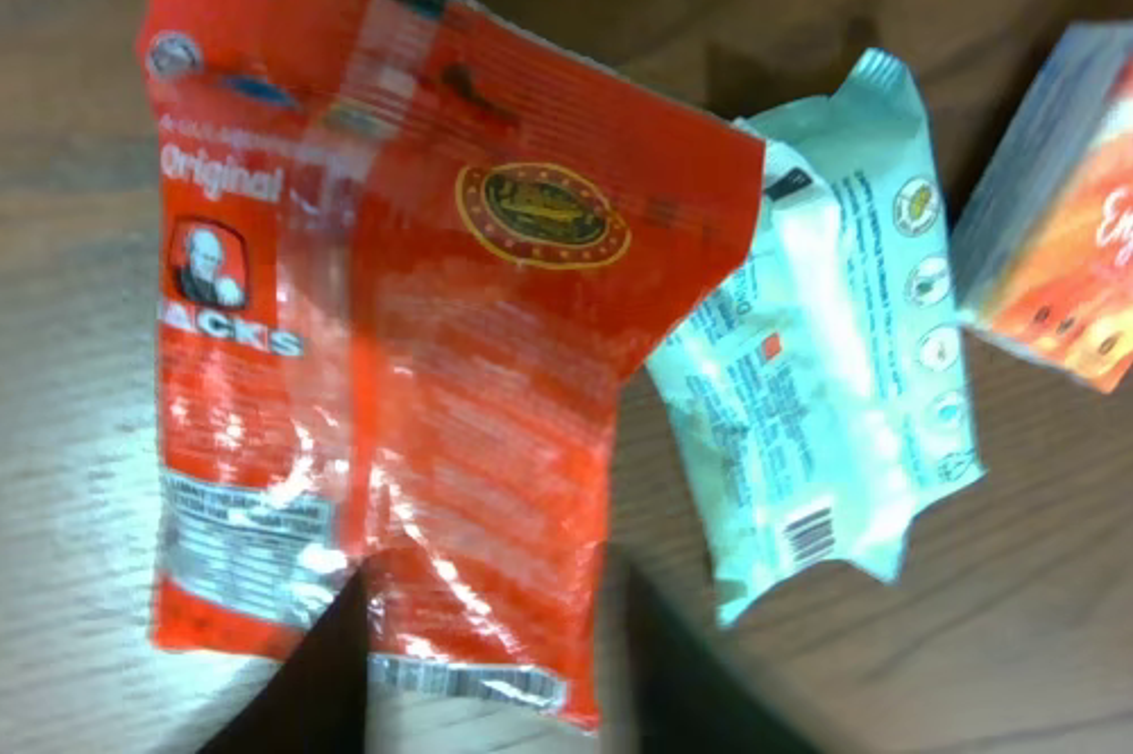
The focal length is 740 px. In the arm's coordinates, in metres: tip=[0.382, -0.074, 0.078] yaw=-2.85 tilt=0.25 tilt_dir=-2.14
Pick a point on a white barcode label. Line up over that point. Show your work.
White barcode label: pixel (810, 537)
Where the gripper would land: (410, 392)
Gap right in the picture ≈ 0.102 m
Gap up in the picture ≈ -0.041 m
Picture right, in the arm's axes = (cos(yaw), sin(yaw)) = (cos(-2.85), sin(-2.85)) = (-0.958, -0.287)
Picture up, in the arm's axes = (-sin(yaw), cos(yaw)) = (0.287, -0.958)
Move = gap right × picture right + gap up × picture up = 0.102 × (-0.958, -0.287) + (-0.041) × (0.287, -0.958) = (-0.109, 0.010) m
Target = tip + move = (0.382, -0.074) + (-0.109, 0.010) = (0.273, -0.064) m
Length of the move = √((-0.109)² + 0.010²) = 0.109 m
Already lined up (within 0.02 m)? 0.109 ≥ 0.02, so no
